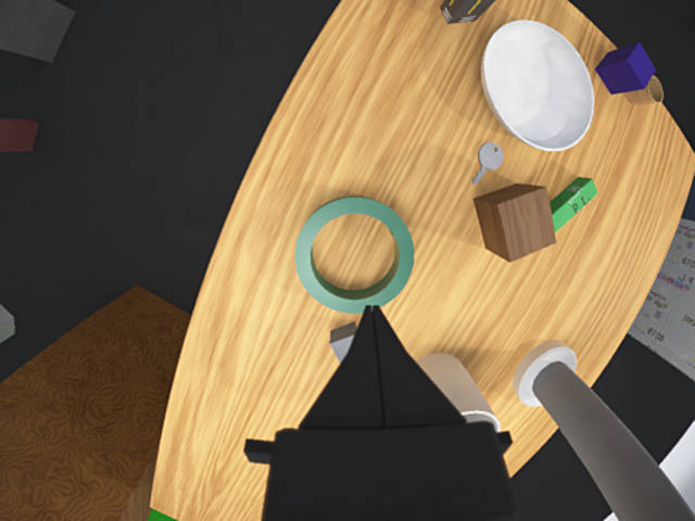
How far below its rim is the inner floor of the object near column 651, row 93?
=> 4 cm
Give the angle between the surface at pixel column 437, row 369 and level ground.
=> 88°
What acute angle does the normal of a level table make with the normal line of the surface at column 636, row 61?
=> 1°
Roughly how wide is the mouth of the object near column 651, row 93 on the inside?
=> 3 cm
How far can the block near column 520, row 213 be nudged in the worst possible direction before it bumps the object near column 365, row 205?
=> 7 cm
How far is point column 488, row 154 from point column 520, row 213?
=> 7 cm
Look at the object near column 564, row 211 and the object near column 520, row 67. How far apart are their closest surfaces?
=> 4 cm
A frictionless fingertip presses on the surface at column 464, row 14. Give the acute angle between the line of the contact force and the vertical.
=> 90°
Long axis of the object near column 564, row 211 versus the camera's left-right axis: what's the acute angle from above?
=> 38°
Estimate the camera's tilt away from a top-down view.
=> 15°
